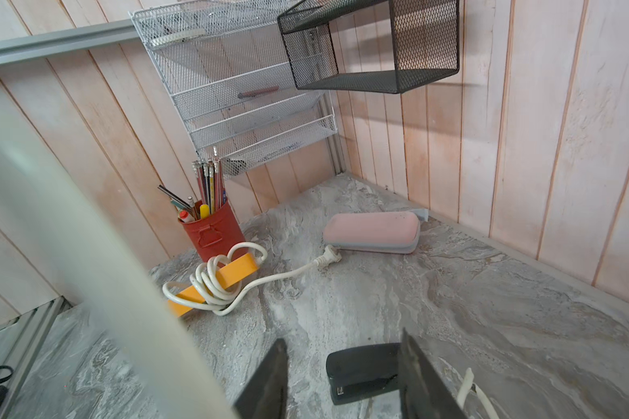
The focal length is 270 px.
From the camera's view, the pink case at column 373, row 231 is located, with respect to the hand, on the right.
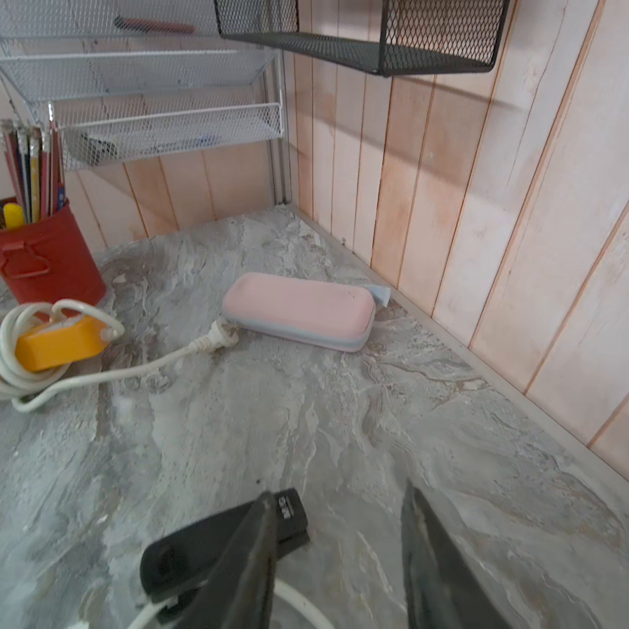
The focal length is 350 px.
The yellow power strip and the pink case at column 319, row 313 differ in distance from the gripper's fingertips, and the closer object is the pink case.
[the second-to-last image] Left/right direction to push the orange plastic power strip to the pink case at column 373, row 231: right.
